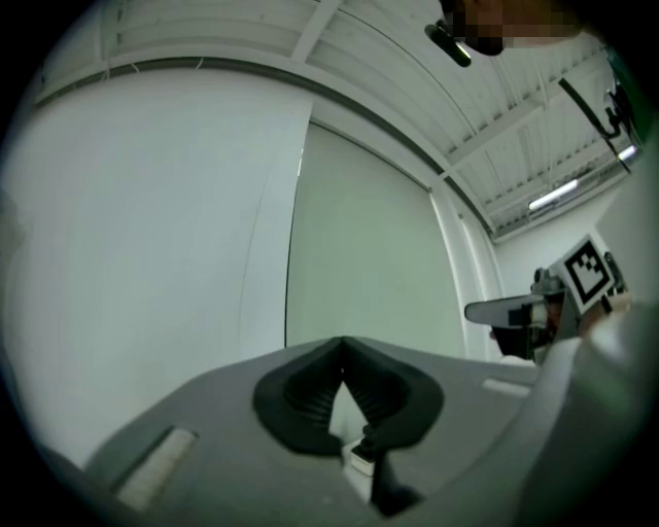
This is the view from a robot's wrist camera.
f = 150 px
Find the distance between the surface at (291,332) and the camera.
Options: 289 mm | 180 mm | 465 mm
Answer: 465 mm
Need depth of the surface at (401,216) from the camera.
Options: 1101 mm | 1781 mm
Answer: 1101 mm
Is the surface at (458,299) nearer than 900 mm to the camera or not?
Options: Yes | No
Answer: No
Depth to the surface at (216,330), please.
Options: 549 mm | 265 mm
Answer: 265 mm
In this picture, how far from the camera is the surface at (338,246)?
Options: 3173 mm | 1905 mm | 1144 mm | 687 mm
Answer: 687 mm
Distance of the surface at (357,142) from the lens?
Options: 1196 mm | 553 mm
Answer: 1196 mm
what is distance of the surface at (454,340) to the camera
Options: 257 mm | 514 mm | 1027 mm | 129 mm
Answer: 1027 mm
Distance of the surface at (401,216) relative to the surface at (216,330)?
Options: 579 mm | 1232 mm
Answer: 1232 mm
